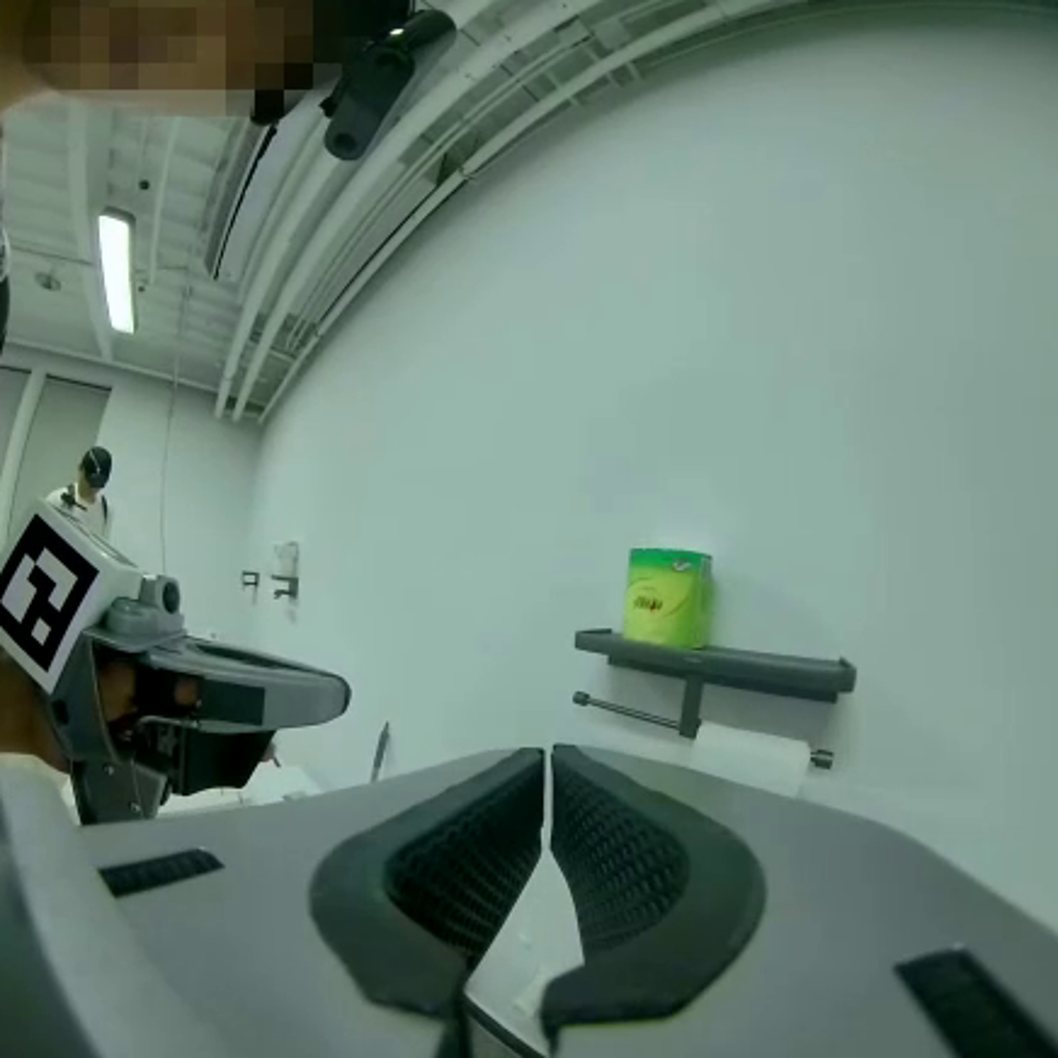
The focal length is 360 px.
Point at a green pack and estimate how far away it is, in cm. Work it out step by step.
Pixel: (666, 595)
Endpoints: (665, 644), (671, 549)
Apparent span = √((671 − 665)² + (644 − 549)²) = 95 px
True span ≈ 9.7 cm
Depth = focal length × true span ÷ apparent span = 360 × 9.7 ÷ 95 = 36.8 cm
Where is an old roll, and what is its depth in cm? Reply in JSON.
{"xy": [751, 760], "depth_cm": 28.2}
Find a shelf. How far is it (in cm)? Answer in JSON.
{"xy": [714, 663], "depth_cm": 31.8}
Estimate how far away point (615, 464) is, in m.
0.518
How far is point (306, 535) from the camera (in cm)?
145.9
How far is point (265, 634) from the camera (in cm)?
193.2
